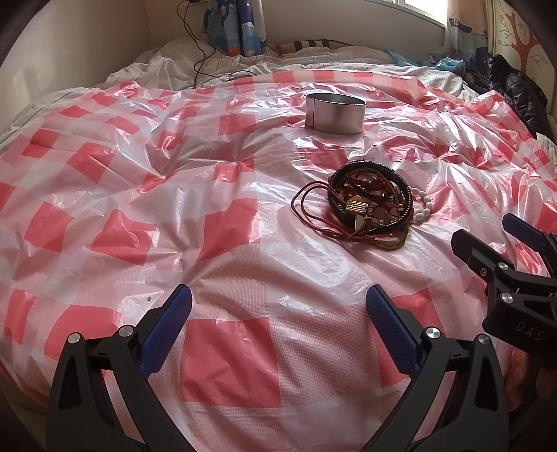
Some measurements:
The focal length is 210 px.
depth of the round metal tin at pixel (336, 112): 27.2 cm
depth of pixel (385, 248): 15.4 cm
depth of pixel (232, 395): 8.7 cm
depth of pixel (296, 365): 9.8 cm
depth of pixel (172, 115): 35.4 cm
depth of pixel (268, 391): 8.9 cm
